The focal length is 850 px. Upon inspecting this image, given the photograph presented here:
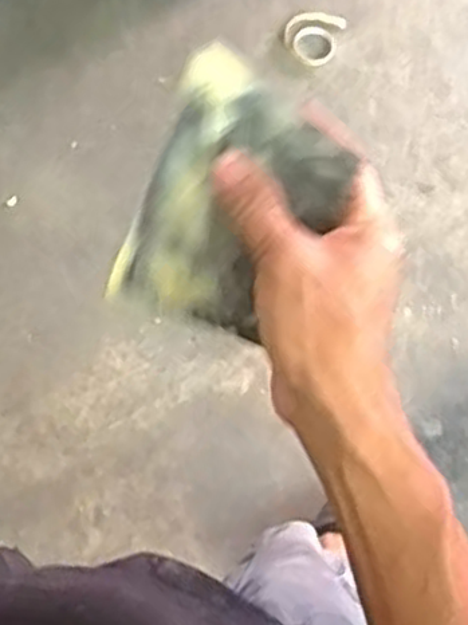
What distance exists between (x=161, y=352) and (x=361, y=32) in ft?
2.448

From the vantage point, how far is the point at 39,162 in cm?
152.6

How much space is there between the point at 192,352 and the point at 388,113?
0.592 m

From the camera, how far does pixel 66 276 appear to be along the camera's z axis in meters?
1.494

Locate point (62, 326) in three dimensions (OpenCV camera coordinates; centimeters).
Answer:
(-29.3, 1.9, 147.5)

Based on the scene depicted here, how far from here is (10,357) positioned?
1.466m

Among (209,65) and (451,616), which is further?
(209,65)

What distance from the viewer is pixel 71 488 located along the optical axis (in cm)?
141.1

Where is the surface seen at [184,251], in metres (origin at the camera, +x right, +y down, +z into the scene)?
(-0.026, -0.033, 0.449)

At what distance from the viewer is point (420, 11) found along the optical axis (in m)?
1.675

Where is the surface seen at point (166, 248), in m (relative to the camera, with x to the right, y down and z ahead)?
(-0.035, -0.035, 0.451)

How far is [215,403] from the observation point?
1453mm

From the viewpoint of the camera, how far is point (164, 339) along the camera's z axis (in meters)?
1.470

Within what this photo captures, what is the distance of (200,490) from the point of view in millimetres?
1416

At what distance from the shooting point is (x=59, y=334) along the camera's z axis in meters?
1.469

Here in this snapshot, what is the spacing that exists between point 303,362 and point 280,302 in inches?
1.12

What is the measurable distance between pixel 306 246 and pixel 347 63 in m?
1.321

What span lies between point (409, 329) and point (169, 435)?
444 millimetres

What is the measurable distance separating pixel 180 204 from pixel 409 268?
1.166 meters
